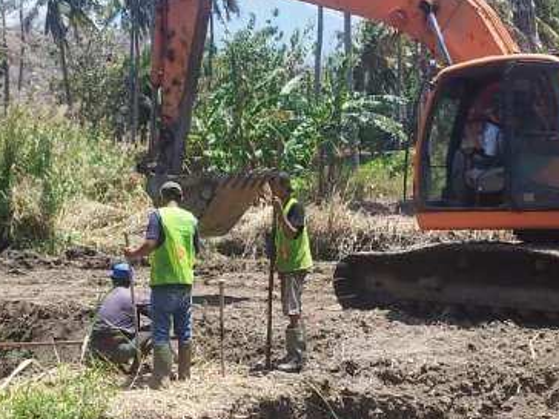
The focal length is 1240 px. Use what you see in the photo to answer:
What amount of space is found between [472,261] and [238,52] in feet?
42.4

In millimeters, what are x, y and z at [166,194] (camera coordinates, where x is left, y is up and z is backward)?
(782, 107, -8576)

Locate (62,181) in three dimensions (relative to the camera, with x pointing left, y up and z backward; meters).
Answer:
(3.10, 0.40, -17.66)

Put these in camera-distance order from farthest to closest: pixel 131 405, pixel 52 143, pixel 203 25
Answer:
pixel 52 143
pixel 203 25
pixel 131 405

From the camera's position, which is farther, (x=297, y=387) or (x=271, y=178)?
(x=271, y=178)

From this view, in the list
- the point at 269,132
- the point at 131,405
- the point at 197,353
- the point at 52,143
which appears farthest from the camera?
the point at 269,132

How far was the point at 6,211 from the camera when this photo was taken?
56.6 ft

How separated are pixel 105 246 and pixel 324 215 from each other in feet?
10.0

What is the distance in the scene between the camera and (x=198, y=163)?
70.8 ft

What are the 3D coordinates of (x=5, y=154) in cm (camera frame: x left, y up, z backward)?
(387, 78, -1741)

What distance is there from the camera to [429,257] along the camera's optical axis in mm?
11729

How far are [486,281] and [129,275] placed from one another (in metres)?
3.57

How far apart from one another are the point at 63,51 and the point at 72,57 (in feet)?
11.7

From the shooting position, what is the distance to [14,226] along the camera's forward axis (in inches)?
678

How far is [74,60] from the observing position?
5008cm

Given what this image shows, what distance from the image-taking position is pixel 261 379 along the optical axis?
28.4 feet

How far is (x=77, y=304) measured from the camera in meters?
12.2

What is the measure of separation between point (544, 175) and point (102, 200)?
9.59m

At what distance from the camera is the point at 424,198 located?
11641 millimetres

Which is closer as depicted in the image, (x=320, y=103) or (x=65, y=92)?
(x=320, y=103)

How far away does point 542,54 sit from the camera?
11.2 meters

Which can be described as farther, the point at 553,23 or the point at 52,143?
the point at 553,23

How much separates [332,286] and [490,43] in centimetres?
339
